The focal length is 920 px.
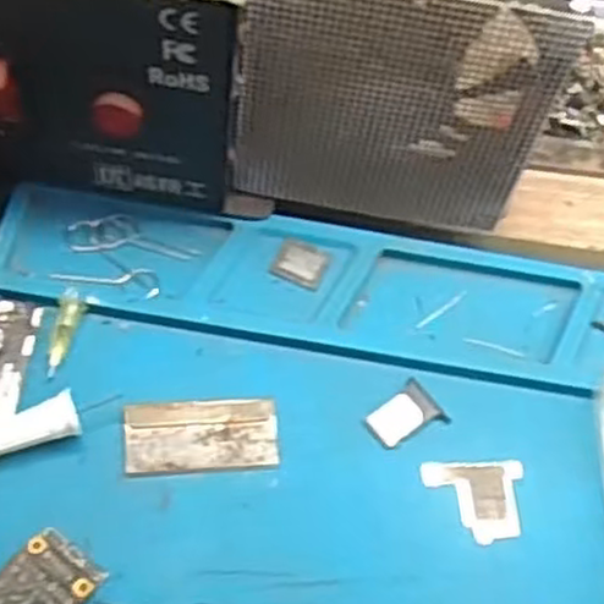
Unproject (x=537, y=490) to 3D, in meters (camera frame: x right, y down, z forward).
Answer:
(0.060, 0.048, 0.238)

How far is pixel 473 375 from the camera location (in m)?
0.25

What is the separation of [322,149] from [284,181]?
16 mm

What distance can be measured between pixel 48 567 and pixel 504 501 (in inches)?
4.44

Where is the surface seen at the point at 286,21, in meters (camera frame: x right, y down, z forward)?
(-0.004, -0.067, 0.220)

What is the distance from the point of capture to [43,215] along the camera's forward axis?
0.27 meters

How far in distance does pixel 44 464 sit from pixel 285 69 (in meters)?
0.12

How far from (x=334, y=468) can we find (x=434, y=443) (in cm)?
2.8

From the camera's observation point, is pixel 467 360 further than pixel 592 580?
Yes

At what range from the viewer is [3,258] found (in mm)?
256

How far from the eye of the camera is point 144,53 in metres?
0.22

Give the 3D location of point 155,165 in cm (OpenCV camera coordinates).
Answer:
(-4.0, -3.8, 25.4)

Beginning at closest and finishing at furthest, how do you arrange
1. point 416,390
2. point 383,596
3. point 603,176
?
point 383,596 → point 416,390 → point 603,176

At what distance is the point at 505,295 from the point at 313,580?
10.1cm

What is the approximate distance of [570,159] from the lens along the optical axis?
0.997ft

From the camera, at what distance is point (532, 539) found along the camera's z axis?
0.760 ft

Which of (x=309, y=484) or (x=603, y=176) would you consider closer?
(x=309, y=484)

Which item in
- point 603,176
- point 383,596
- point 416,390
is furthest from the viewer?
point 603,176

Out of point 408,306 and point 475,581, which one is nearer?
point 475,581

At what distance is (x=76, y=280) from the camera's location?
0.26m

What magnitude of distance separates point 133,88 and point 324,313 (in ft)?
0.26

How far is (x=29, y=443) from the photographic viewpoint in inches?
8.85

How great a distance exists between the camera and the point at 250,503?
0.23m
